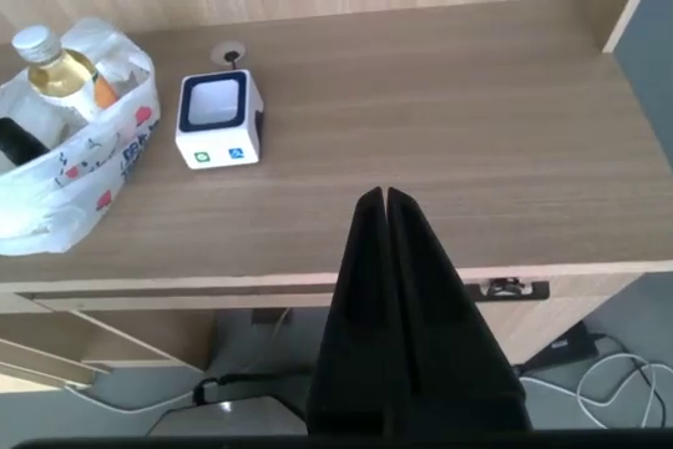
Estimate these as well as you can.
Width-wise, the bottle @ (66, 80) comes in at 2.5 in.
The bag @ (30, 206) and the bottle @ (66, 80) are 5.7 in apart.
